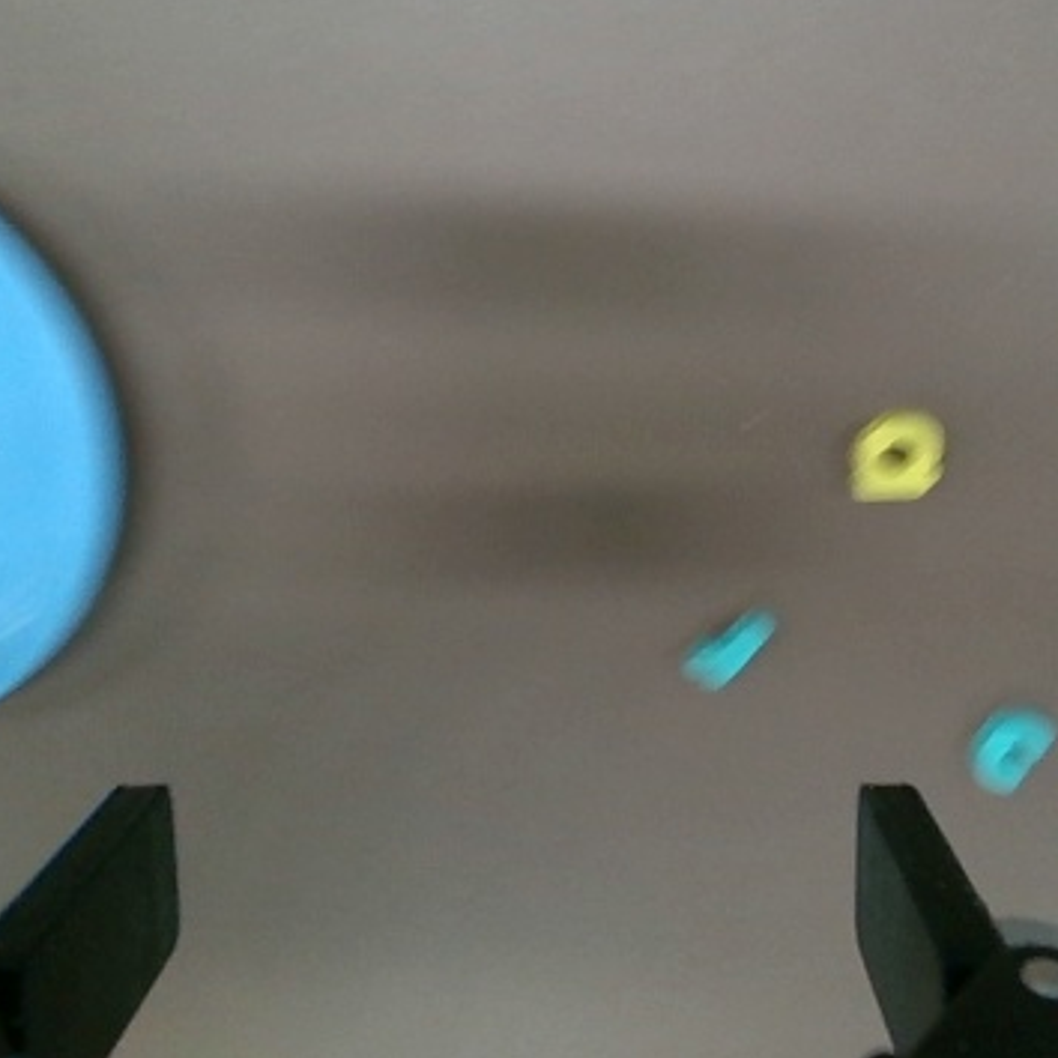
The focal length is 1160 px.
In this gripper camera view, is the small yellow blocky foam letter narrow enough to fit between fingers that open to 1.4 centimetres?
A. No B. Yes
=> A
camera fixed. does the small yellow blocky foam letter move left or right to get centred horizontally?
A. right B. left
=> B
